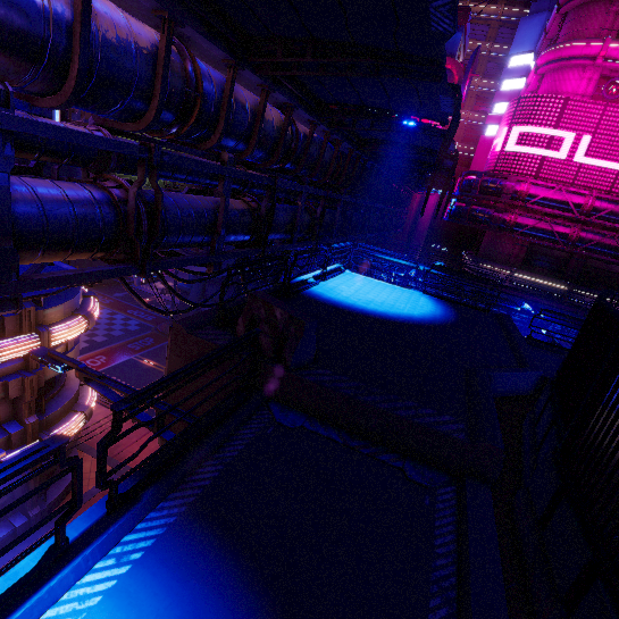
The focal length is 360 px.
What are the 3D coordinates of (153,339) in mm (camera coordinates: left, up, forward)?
(14615, -2870, 34964)

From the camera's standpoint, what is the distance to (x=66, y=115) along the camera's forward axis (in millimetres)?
15919

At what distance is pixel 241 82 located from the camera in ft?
32.9

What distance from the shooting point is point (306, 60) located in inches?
292

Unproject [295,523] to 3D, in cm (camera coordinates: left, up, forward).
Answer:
(15, -245, 410)

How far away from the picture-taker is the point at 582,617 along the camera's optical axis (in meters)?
2.88

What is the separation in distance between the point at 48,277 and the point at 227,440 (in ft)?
12.2

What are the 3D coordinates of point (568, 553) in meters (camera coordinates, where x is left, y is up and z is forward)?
(-2.51, -2.37, 3.35)

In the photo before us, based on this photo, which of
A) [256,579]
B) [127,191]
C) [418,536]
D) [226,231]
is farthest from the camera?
[226,231]

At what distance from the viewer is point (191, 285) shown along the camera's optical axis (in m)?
38.5

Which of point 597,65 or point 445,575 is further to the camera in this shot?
point 597,65

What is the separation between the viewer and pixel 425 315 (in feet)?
37.6

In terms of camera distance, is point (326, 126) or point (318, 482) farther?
point (326, 126)

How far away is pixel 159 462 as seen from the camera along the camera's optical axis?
14.3 feet

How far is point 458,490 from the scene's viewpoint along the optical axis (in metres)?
5.10

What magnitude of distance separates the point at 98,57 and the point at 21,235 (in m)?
2.88

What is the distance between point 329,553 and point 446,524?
1689mm

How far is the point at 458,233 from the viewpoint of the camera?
4787 cm

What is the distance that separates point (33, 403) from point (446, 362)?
1518 centimetres

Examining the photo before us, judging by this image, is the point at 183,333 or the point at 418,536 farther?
the point at 183,333

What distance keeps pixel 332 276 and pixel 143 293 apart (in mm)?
38102

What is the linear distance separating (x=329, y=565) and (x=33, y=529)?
8.74 ft

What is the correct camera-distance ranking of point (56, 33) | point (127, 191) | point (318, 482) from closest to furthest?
point (318, 482), point (56, 33), point (127, 191)
